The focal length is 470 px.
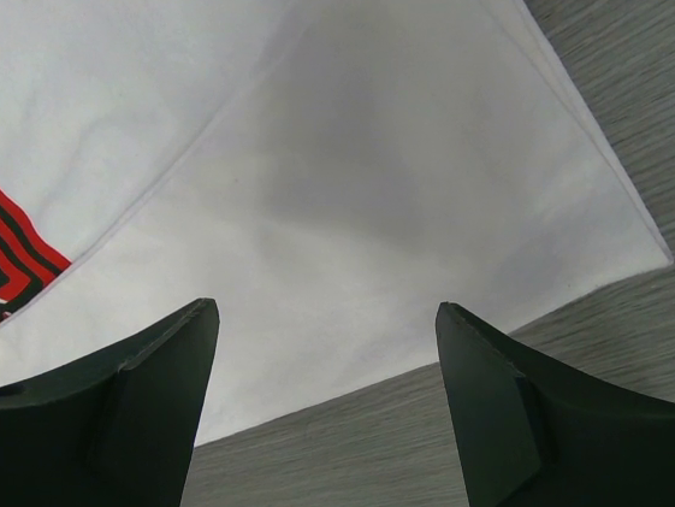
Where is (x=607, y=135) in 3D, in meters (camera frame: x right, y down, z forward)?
(0.079, -0.034, 0.137)

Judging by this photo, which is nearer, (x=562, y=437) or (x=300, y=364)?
(x=562, y=437)

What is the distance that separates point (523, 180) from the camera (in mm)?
149

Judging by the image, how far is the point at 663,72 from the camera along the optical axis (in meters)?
0.13

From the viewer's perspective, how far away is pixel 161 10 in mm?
155

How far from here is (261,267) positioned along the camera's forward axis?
0.20 metres

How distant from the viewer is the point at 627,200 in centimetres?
14.2

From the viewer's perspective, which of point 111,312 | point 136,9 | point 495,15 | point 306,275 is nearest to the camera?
point 495,15

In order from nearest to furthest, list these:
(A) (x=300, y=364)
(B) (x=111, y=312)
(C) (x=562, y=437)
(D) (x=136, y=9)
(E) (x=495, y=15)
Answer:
(C) (x=562, y=437) → (E) (x=495, y=15) → (D) (x=136, y=9) → (A) (x=300, y=364) → (B) (x=111, y=312)

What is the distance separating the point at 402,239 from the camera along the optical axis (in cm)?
17.1

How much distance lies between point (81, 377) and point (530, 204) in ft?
0.44

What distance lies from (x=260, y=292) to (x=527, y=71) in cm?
13.0

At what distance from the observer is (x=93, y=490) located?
0.07m

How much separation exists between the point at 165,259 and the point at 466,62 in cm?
14.7

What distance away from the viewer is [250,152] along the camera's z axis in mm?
170

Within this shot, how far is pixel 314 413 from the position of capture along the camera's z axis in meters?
0.24

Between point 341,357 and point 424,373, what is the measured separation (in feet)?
0.12

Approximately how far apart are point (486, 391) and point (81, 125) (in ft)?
0.59

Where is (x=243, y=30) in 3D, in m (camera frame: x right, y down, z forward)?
(-0.030, -0.072, 0.151)

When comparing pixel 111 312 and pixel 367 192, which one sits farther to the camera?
pixel 111 312

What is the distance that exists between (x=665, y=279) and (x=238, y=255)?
155mm

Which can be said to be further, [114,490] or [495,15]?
[495,15]

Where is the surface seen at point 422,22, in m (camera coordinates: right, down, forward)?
(0.024, -0.066, 0.134)
